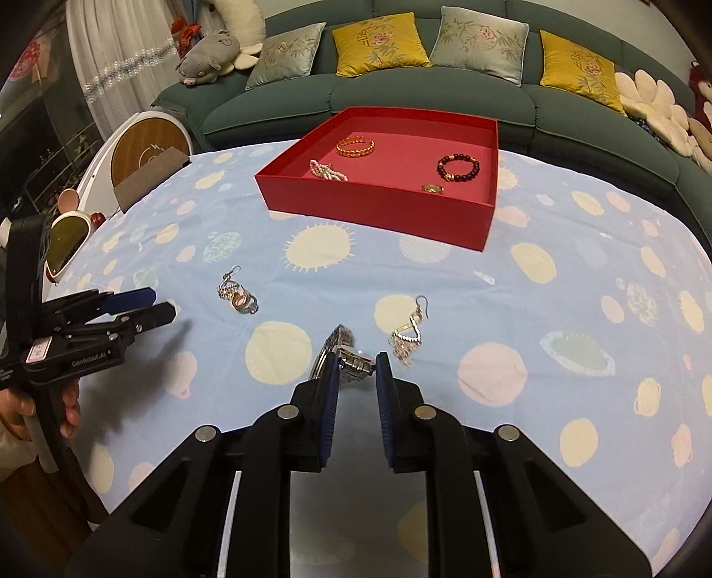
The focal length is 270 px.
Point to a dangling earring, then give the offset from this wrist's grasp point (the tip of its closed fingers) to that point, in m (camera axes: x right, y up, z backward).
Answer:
(407, 338), offset (0.034, 0.002, -0.053)

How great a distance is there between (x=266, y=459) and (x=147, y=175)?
721 millimetres

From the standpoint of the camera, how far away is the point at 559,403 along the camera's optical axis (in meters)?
0.132

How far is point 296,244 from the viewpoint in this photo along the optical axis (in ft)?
0.845

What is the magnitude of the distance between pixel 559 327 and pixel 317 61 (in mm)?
1545

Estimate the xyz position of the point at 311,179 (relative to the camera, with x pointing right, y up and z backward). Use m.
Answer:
(-0.042, 0.101, -0.239)

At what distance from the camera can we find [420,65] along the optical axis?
86.8cm

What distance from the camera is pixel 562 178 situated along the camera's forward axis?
279 mm

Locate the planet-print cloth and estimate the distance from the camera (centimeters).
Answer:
(556,311), 17.2 centimeters

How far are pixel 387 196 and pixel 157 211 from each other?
1.375ft

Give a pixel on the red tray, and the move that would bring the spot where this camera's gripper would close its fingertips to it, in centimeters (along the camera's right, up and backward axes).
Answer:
(378, 209), offset (1.9, 10.6, -10.6)

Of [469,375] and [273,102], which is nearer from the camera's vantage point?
[469,375]

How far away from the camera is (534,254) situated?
20.9 centimetres

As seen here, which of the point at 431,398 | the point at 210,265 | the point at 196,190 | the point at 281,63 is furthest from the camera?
the point at 281,63

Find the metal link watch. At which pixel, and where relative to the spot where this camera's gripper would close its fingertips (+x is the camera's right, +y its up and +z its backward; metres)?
[352, 363], offset (-0.003, -0.002, -0.010)

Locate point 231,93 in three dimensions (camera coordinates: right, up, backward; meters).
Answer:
(-0.672, 1.050, -1.084)

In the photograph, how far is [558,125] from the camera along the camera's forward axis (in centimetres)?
56.3

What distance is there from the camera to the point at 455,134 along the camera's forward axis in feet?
1.140

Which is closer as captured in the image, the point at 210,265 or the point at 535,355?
the point at 535,355

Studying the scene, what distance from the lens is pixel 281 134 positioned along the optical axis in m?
0.958

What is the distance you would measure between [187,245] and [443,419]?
1.115 feet
